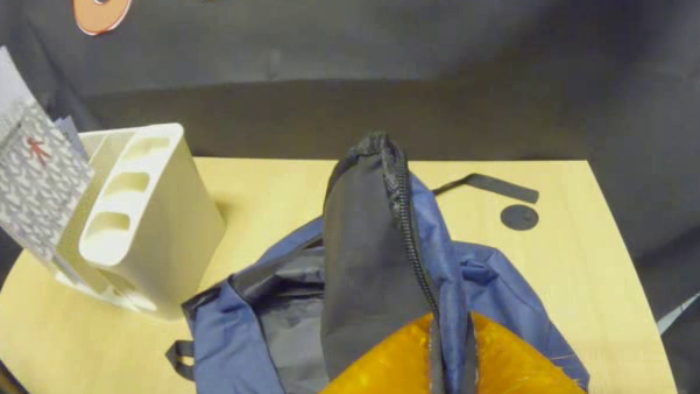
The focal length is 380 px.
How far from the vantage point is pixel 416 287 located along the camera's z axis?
0.15 m

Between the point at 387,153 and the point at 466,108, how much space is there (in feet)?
1.53

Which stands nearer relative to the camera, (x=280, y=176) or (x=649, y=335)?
(x=649, y=335)

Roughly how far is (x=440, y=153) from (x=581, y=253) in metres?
0.32

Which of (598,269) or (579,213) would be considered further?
(579,213)

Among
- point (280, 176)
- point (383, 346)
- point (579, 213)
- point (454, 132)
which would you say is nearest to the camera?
point (383, 346)

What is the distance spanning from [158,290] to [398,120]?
1.568 feet

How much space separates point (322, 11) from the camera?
0.53 m

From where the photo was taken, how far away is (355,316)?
0.17 meters

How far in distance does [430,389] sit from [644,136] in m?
0.62

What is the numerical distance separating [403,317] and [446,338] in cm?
3.7

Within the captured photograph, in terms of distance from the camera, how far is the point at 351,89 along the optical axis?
0.60m

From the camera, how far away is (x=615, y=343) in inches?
13.51

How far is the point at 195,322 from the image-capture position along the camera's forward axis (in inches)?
16.96

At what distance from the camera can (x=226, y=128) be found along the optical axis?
754 millimetres

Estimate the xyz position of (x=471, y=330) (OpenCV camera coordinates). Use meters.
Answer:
(0.040, 0.054, 0.122)

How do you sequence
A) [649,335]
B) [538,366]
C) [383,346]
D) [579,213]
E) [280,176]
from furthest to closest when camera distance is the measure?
[280,176], [579,213], [649,335], [383,346], [538,366]

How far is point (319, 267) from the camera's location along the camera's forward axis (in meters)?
0.44

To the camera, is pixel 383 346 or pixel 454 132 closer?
pixel 383 346

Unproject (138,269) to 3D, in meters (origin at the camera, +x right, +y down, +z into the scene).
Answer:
(-0.260, 0.097, 0.398)

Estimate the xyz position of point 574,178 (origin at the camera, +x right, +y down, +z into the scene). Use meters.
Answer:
(0.387, -0.035, 0.583)

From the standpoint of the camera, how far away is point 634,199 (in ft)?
1.85

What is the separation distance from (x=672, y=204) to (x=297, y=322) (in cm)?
67.3
